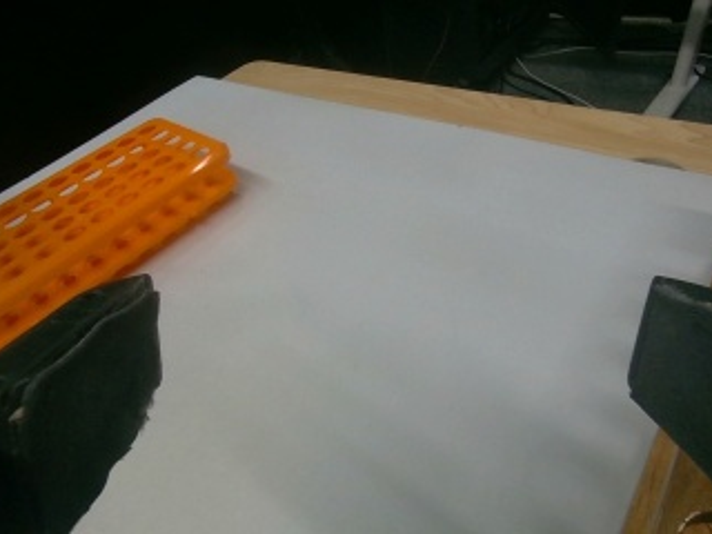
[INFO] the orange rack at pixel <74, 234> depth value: 34.3 cm.
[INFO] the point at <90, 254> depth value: 33.6 cm.
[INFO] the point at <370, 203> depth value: 37.5 cm.
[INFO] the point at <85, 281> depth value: 34.2 cm.
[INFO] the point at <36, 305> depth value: 32.5 cm.
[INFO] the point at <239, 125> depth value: 51.5 cm.
